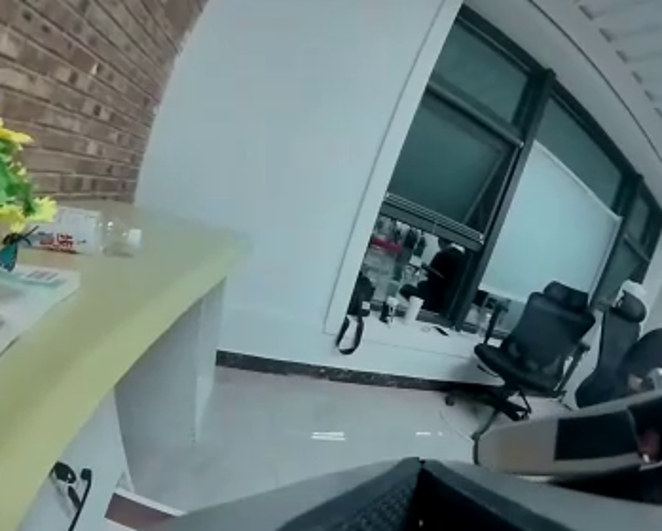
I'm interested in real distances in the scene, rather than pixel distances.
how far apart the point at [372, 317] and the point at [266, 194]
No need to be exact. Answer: Looks like 88cm.
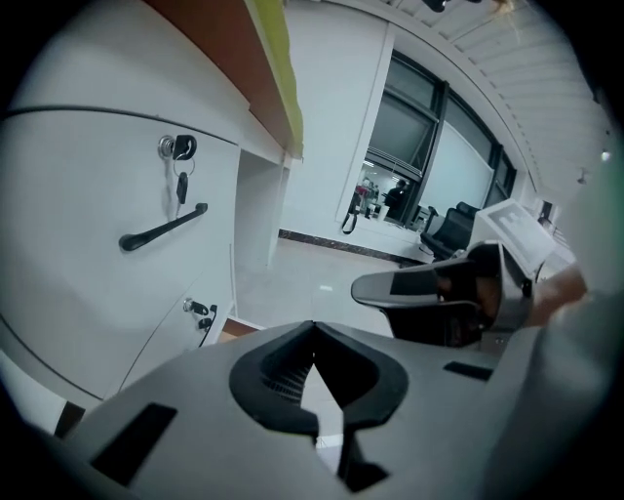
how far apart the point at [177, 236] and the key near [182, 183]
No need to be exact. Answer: Looks like 7cm.
